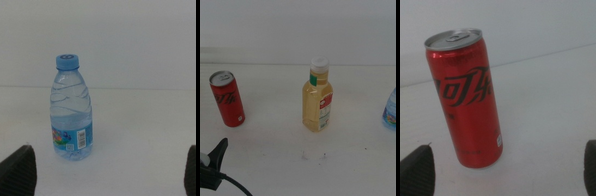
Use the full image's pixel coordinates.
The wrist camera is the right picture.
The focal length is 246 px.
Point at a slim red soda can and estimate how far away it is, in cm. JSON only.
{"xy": [465, 98], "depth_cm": 21.9}
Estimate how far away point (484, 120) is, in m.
0.242
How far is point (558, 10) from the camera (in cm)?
50.9
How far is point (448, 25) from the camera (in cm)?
46.8
